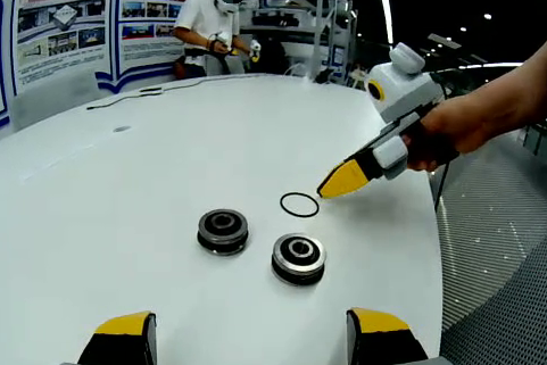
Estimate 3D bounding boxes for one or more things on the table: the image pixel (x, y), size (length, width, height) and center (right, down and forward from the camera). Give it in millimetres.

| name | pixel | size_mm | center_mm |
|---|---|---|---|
| black metal pulley wheel | [297, 258] | [40, 38, 22] | [19, 60, 180] |
| black metal pulley wheel | [220, 231] | [40, 38, 22] | [-42, 42, 198] |

